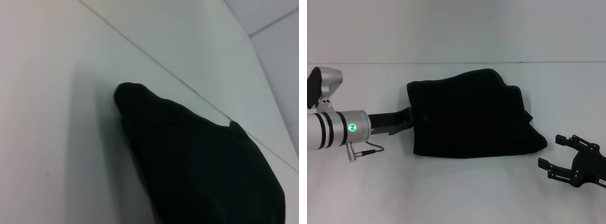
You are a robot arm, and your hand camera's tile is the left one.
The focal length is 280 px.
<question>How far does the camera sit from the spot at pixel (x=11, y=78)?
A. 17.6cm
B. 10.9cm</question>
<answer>A. 17.6cm</answer>
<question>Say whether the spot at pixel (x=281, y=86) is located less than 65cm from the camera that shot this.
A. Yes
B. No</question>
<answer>B. No</answer>
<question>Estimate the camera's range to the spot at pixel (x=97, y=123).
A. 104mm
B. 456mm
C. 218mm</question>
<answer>C. 218mm</answer>
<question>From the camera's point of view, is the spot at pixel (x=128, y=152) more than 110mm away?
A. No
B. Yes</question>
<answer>B. Yes</answer>
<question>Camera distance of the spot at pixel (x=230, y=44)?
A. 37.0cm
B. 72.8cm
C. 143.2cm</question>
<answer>B. 72.8cm</answer>
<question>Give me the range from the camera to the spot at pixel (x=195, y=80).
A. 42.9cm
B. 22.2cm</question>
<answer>A. 42.9cm</answer>
